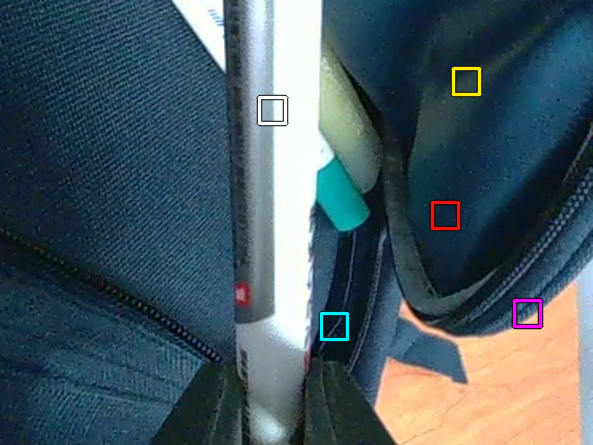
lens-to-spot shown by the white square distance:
70 millimeters.
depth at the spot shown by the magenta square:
142 millimeters.
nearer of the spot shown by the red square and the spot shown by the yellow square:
The spot shown by the yellow square.
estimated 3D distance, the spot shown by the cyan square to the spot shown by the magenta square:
96 millimeters.
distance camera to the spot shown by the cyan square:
229 millimeters.
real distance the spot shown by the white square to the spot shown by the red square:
97 millimeters.
